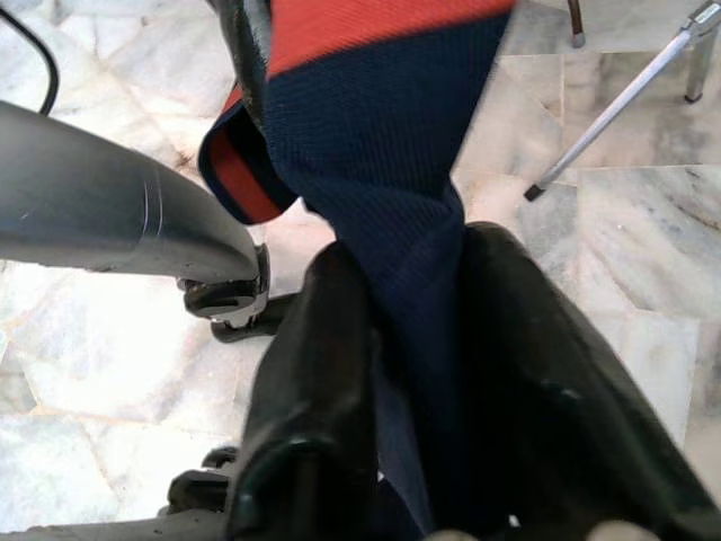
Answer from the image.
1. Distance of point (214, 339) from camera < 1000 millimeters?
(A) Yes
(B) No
A
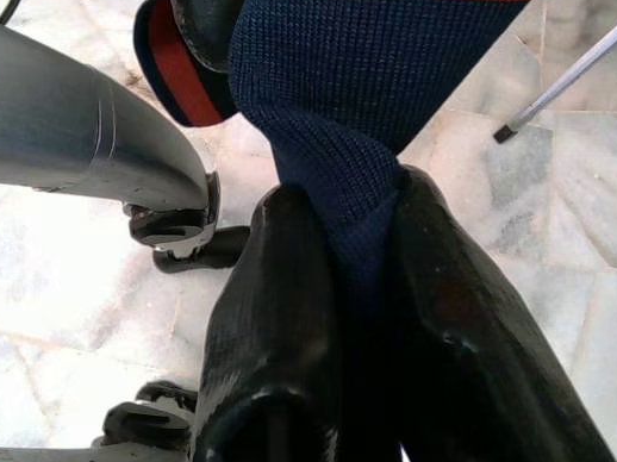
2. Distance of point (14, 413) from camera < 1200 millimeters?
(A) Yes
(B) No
A
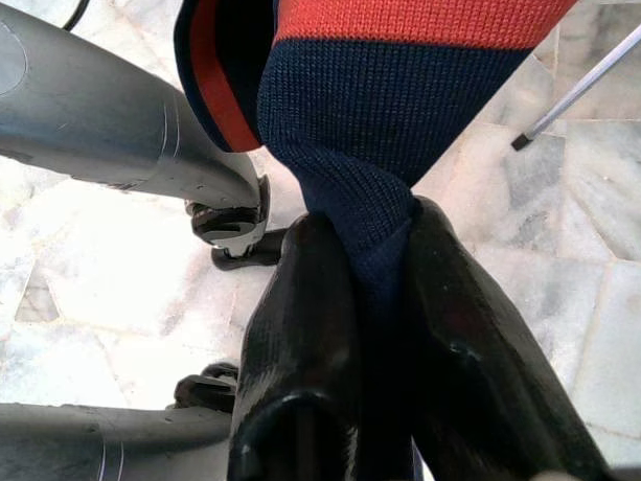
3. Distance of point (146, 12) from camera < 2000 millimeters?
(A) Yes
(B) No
A
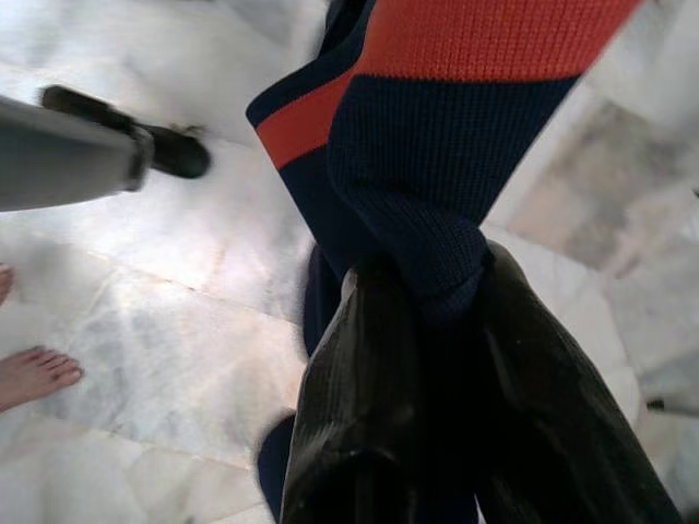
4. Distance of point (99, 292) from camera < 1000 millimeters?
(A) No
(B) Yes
B
